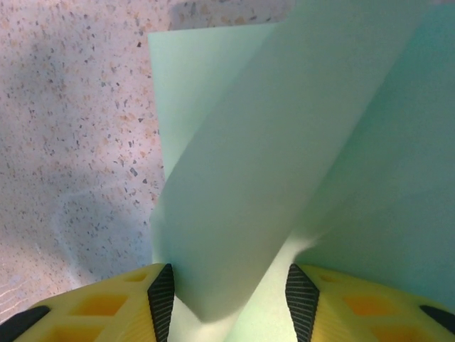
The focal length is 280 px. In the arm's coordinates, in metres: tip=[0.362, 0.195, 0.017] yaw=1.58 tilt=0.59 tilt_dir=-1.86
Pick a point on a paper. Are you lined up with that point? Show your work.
Paper: pixel (271, 130)
Where the gripper would land: (245, 264)
Error right in the image ≈ 0.008 m
Error up in the image ≈ 0.049 m
Image right, in the arm's axes = (cos(yaw), sin(yaw)) = (cos(1.58), sin(1.58)) = (-0.009, 1.000)
Image up, in the arm's axes = (-sin(yaw), cos(yaw)) = (-1.000, -0.009)
Move = error right × image right + error up × image up = 0.008 × (-0.009, 1.000) + 0.049 × (-1.000, -0.009) = (-0.049, 0.008) m
New position = tip + move = (0.362, 0.195) + (-0.049, 0.008) = (0.313, 0.203) m
Length of the move = √((-0.049)² + 0.008²) = 0.050 m
Lined up (within 0.02 m)? 0.050 ≥ 0.02, so no
